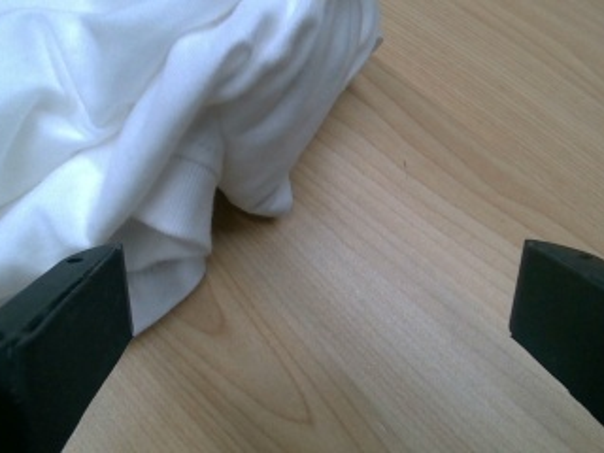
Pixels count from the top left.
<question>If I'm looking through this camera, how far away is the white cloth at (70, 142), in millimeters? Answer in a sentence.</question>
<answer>Seen from the camera, the white cloth at (70, 142) lies at a depth of 98 millimeters.</answer>
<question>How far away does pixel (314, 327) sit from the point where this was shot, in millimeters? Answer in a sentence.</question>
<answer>The distance from the camera to pixel (314, 327) is 141 millimeters.</answer>
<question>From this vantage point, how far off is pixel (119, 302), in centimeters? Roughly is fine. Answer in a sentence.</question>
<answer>Seen from the camera, pixel (119, 302) lies at a depth of 8 centimeters.</answer>
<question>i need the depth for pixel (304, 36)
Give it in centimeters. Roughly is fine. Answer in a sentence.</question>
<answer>The camera is separated from pixel (304, 36) by 10 centimeters.</answer>
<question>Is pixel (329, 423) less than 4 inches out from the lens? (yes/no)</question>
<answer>No.</answer>
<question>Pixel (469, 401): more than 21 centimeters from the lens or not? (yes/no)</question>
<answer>No.</answer>
